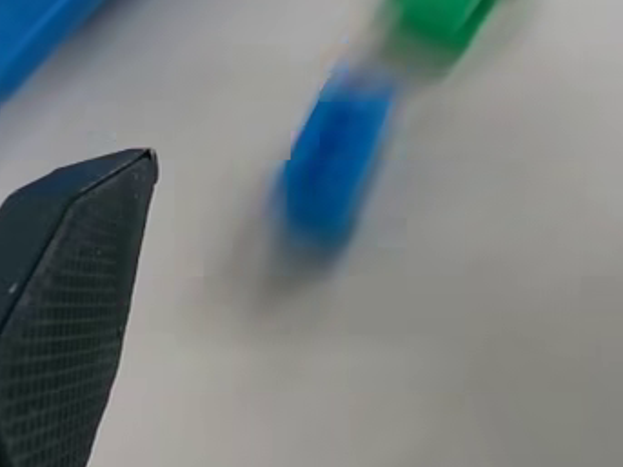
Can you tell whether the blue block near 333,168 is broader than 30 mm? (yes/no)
no
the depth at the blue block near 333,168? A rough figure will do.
~15 cm
